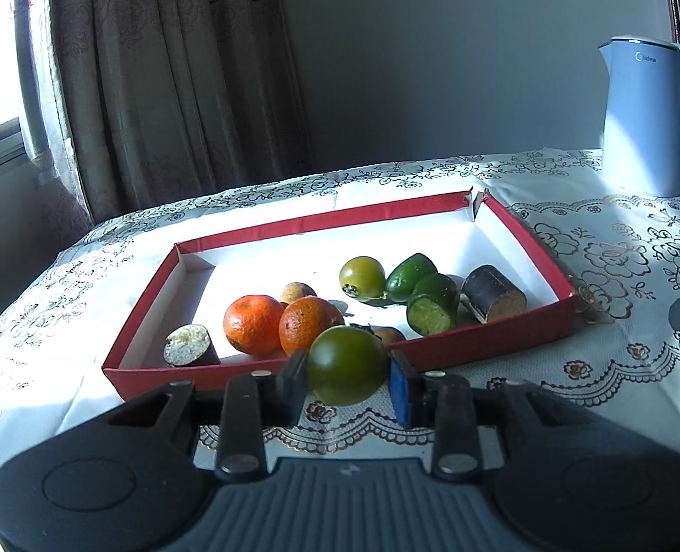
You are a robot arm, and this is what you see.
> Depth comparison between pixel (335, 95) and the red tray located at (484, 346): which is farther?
Pixel (335, 95)
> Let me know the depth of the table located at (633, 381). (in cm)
16.9 cm
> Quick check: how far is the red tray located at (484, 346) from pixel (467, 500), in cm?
16.9 cm
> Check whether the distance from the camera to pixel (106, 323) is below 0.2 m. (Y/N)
N
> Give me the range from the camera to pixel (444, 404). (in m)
0.084 m
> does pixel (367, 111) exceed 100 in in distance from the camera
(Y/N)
N
